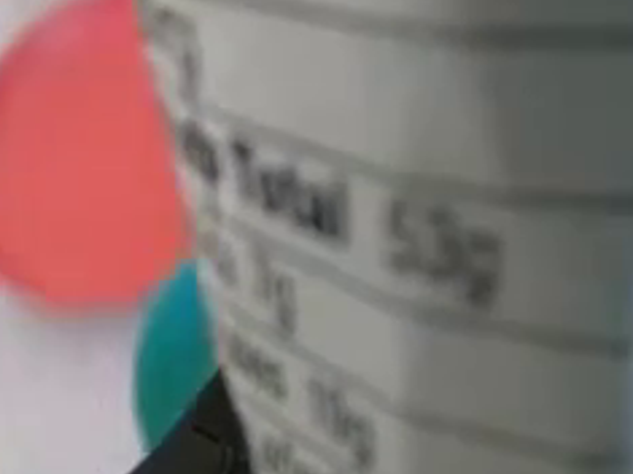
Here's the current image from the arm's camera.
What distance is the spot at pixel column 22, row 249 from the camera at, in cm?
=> 49.5 centimetres
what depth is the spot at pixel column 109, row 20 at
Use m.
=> 0.518 metres
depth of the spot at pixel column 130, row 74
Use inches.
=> 20.0 inches
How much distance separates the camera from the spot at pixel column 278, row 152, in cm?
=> 5.5 centimetres
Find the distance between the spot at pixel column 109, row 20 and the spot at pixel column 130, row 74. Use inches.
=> 1.6 inches
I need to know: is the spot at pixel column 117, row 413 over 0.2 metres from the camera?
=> yep
